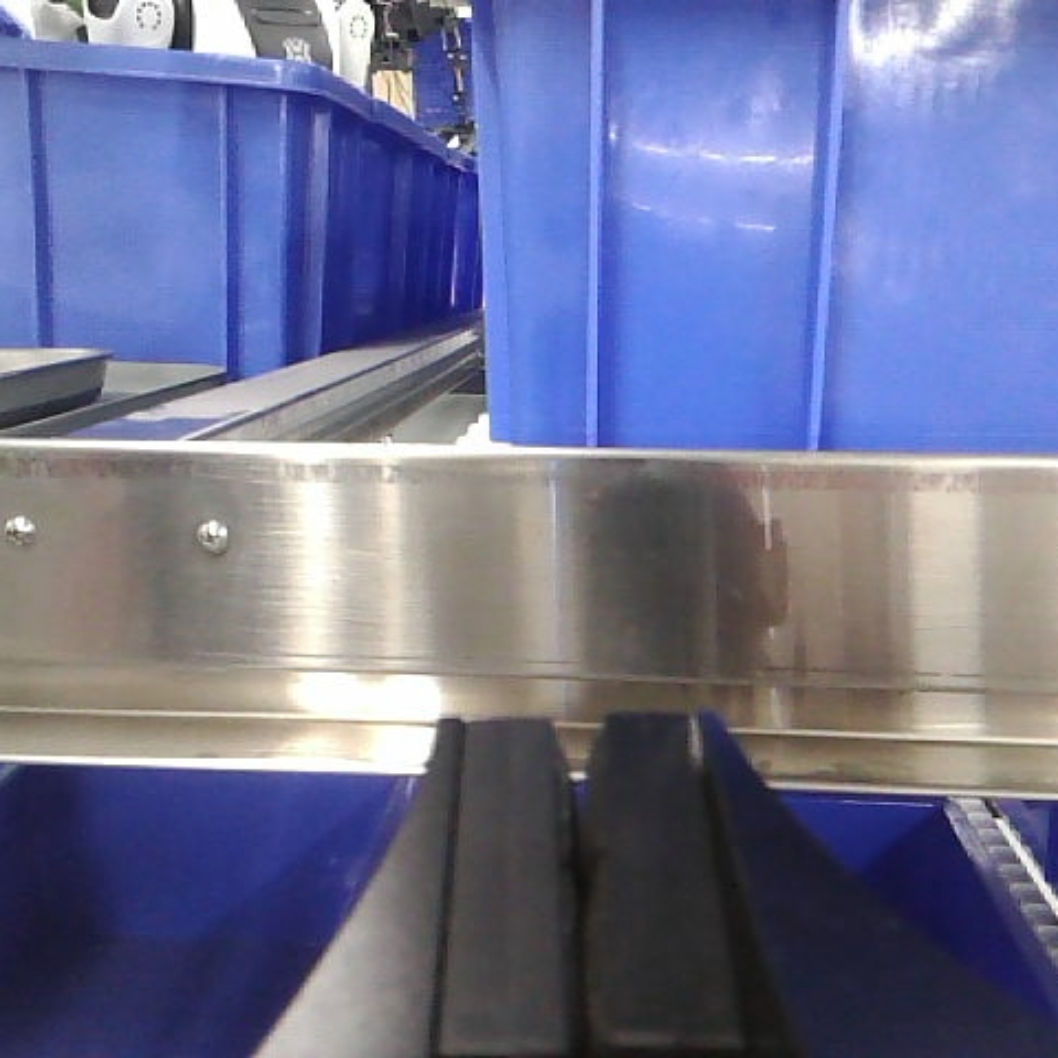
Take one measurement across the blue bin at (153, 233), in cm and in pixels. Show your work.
Physical size: about 14.9 cm
Edge pixels: (142, 358), (169, 53)
Size in pixels = sqrt((169 - 142)^2 + (358 - 53)^2) = 306 px
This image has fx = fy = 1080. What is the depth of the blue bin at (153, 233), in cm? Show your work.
Distance from the camera = focal length * physical size / size in pixels = 1080 * 14.9 / 306 = 52.6 cm
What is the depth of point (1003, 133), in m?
0.30
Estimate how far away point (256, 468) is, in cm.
30.8
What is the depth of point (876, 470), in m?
0.30
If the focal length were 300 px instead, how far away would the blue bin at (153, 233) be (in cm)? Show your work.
Distance from the camera = focal length * physical size / size in pixels = 300 * 14.9 / 306 = 14.6 cm
